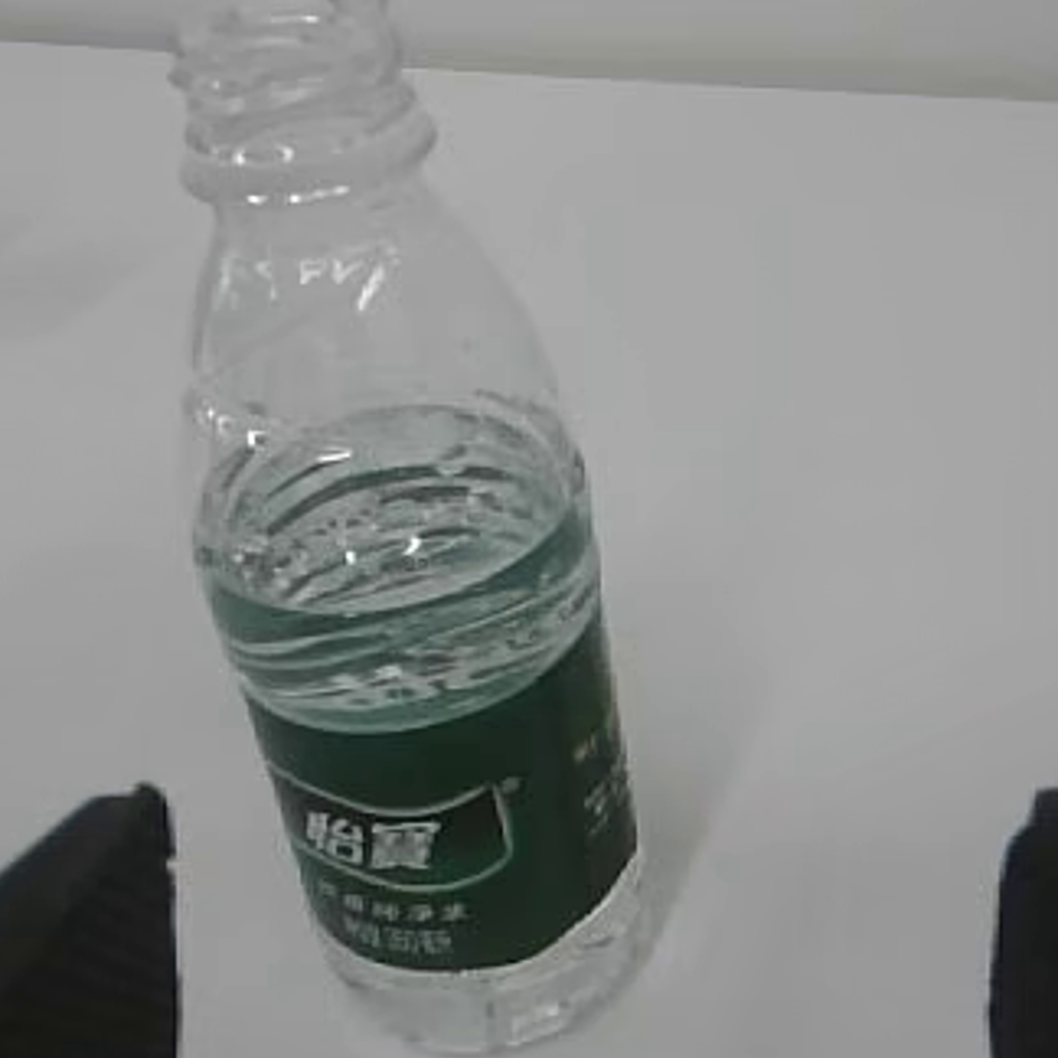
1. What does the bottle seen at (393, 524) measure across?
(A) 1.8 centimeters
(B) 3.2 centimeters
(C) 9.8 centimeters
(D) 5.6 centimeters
D
